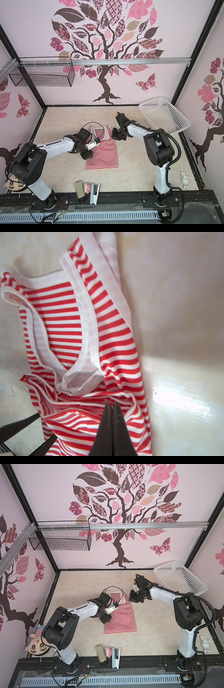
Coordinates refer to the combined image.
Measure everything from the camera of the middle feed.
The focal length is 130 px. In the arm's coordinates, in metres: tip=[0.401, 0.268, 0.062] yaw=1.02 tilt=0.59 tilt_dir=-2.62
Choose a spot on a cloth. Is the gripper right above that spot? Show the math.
Cloth: at (62, 325)
Spot straight below the gripper: (130, 385)
Offset right in the image ≈ -0.098 m
Offset up in the image ≈ 0.052 m
Image right, in the arm's axes = (cos(yaw), sin(yaw)) = (cos(1.02), sin(1.02)) = (0.523, 0.852)
Image up, in the arm's axes = (-sin(yaw), cos(yaw)) = (-0.852, 0.523)
Move = offset right * image right + offset up * image up = -0.098 * (0.523, 0.852) + 0.052 * (-0.852, 0.523) = (-0.096, -0.056) m
New position = tip + move = (0.401, 0.268) + (-0.096, -0.056) = (0.305, 0.212) m
Length of the move = sqrt((-0.096)^2 + (-0.056)^2) = 0.111 m
Lined up (within 0.02 m)? 0.111 >= 0.02, so no
